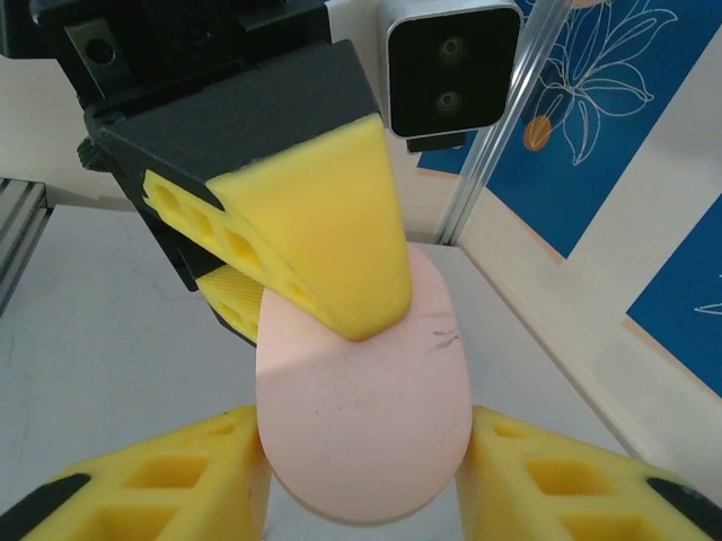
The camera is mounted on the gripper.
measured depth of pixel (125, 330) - 0.482 meters
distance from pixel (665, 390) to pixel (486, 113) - 0.551 meters
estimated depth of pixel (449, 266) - 0.834 meters
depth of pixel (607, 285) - 0.620 meters
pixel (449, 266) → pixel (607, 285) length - 0.281 meters
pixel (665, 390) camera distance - 0.540 meters
